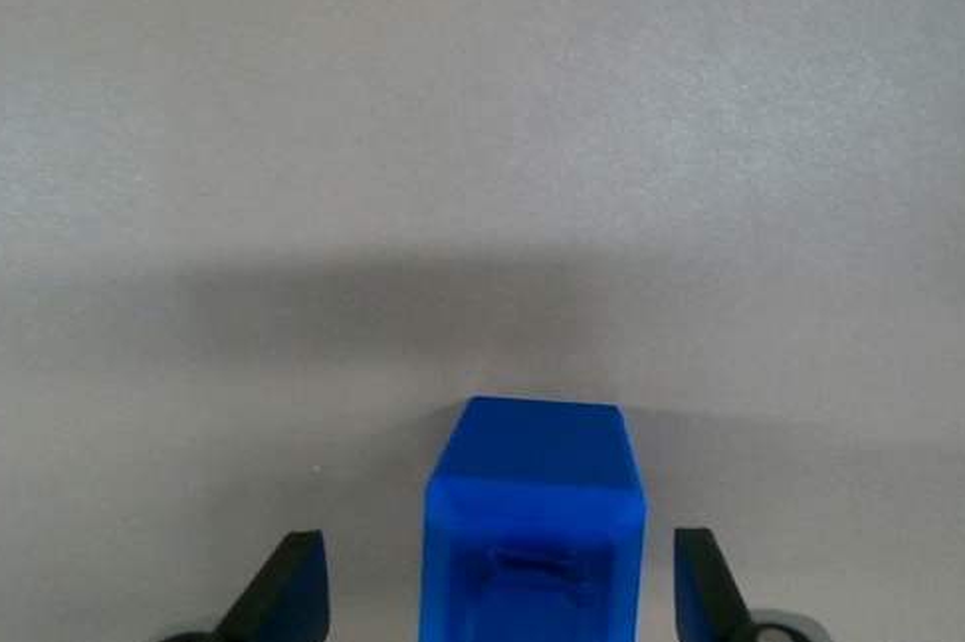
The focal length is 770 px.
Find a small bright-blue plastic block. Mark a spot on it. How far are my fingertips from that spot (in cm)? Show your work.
Where the fingertips would meet: pixel (505, 539), depth ≈ 15.5 cm
Small bright-blue plastic block: pixel (534, 492), depth ≈ 15.6 cm
Forward = object depth - fingertip depth = 15.6 - 15.5 = 0.1 cm
Right of the fingertips ≈ 0.6 cm
Down from the fingertips ≈ -0.9 cm
Distance = √(forward² + right² + down²) = √(0.1² + 0.6² + (-0.9)²) = 1.1 cm
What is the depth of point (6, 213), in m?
0.21
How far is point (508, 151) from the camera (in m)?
0.21
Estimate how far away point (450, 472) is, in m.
0.16
